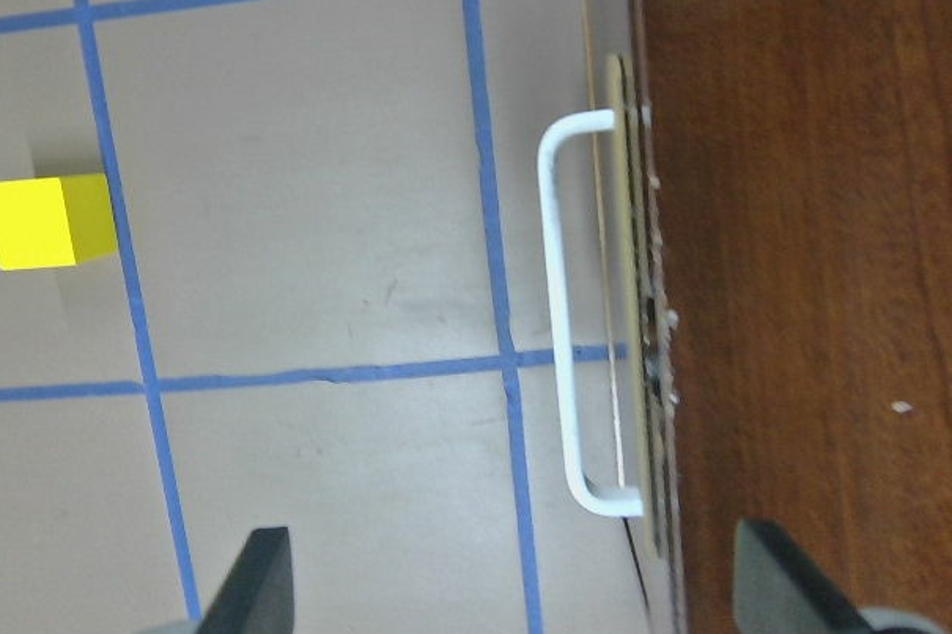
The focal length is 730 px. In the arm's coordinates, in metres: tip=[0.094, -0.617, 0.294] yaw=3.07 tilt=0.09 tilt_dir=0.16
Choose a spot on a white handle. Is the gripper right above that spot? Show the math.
White handle: at (603, 499)
Where the gripper would land: (519, 304)
Offset right in the picture ≈ 0.038 m
Offset up in the picture ≈ -0.066 m
Picture right, in the arm's axes = (cos(yaw), sin(yaw)) = (cos(3.07), sin(3.07)) = (-0.997, 0.072)
Picture up, in the arm's axes = (-sin(yaw), cos(yaw)) = (-0.072, -0.997)
Move = offset right × picture right + offset up × picture up = 0.038 × (-0.997, 0.072) + (-0.066) × (-0.072, -0.997) = (-0.033, 0.069) m
Goal = tip + move = (0.094, -0.617) + (-0.033, 0.069) = (0.061, -0.548) m
Length of the move = √((-0.033)² + 0.069²) = 0.076 m
Lined up (within 0.02 m)? 0.076 ≥ 0.02, so no
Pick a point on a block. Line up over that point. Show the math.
Block: at (47, 221)
Where the gripper would land: (519, 304)
Offset right in the picture ≈ -0.274 m
Offset up in the picture ≈ 0.062 m
Picture right, in the arm's axes = (cos(yaw), sin(yaw)) = (cos(3.07), sin(3.07)) = (-0.997, 0.072)
Picture up, in the arm's axes = (-sin(yaw), cos(yaw)) = (-0.072, -0.997)
Move = offset right × picture right + offset up × picture up = -0.274 × (-0.997, 0.072) + 0.062 × (-0.072, -0.997) = (0.269, -0.082) m
Goal = tip + move = (0.094, -0.617) + (0.269, -0.082) = (0.363, -0.699) m
Length of the move = √(0.269² + (-0.082)²) = 0.281 m
Lined up already (within 0.02 m)? 0.281 ≥ 0.02, so no
